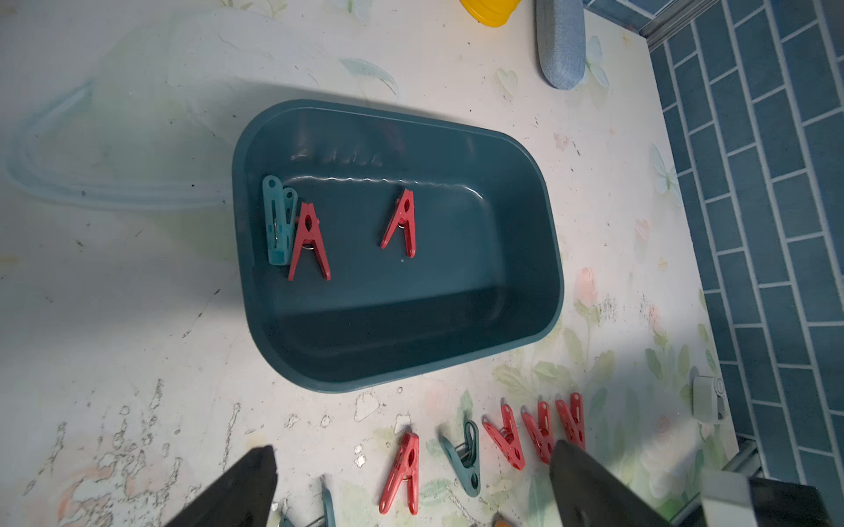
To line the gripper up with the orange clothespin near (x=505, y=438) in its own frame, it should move 89 millimeters to the right and 170 millimeters down.
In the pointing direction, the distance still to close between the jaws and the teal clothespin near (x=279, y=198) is 142 millimeters.
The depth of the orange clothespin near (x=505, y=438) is 286 millimeters.
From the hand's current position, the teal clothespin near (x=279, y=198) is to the left.
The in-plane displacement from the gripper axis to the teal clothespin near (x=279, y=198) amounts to 92 millimeters to the left and 42 millimeters up.
